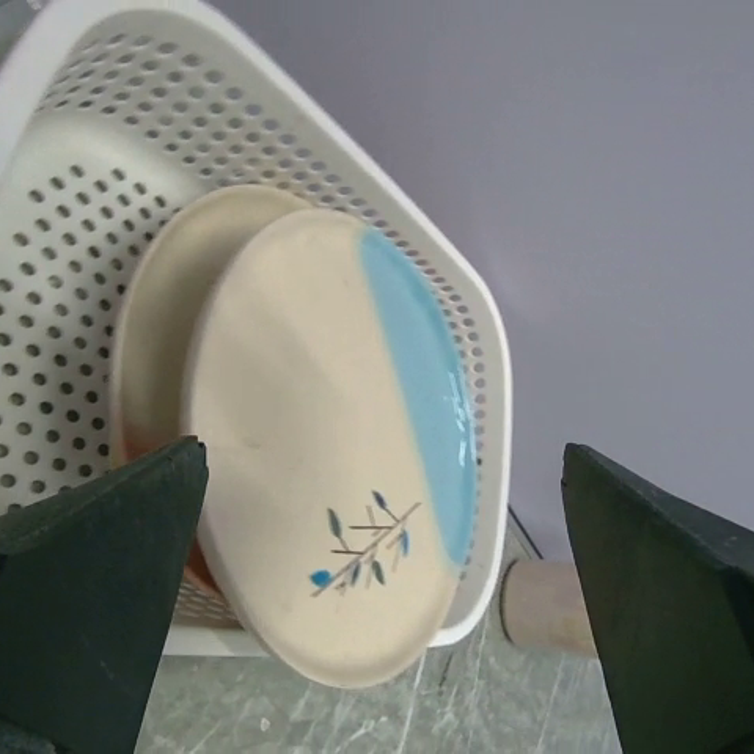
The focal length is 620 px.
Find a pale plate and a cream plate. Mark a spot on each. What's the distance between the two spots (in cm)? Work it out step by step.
Pale plate: pixel (324, 399), depth: about 26.0 cm
Cream plate: pixel (195, 247), depth: about 26.7 cm
Offset in the image plane: about 8.8 cm
Depth offset = 26.7 - 26.0 = 0.7 cm
Distance = sqrt(offset in the image plane^2 + depth offset^2) = sqrt(8.8^2 + 0.7^2) = 8.8 cm
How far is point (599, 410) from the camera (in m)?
0.493
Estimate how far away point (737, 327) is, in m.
0.388
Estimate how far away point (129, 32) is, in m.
0.226
